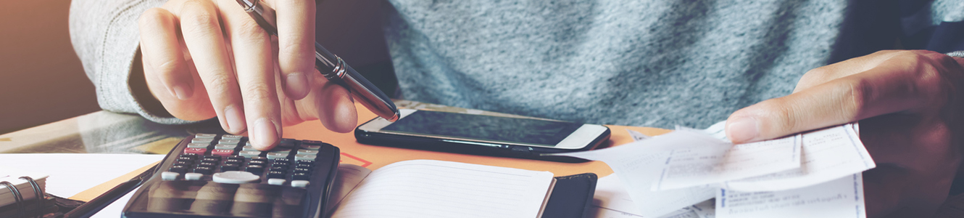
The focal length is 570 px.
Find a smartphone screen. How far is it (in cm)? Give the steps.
Pixel: (484, 128)
Endpoints: (382, 128), (575, 130)
Apparent size = √((575 - 382)² + (130 - 128)²) = 193 px
True size ≈ 10.5 cm
Distance from the camera = focal length × true size / apparent size = 570 × 10.5 / 193 = 31.0 cm
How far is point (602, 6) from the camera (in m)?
0.421
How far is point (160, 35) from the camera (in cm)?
24.8
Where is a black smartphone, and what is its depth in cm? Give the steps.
Pixel: (482, 134)
Endpoints: (355, 130), (605, 140)
Apparent size = √((605 - 355)² + (140 - 130)²) = 250 px
True size ≈ 13.0 cm
Distance from the camera = focal length × true size / apparent size = 570 × 13.0 / 250 = 29.6 cm
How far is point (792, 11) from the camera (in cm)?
38.4
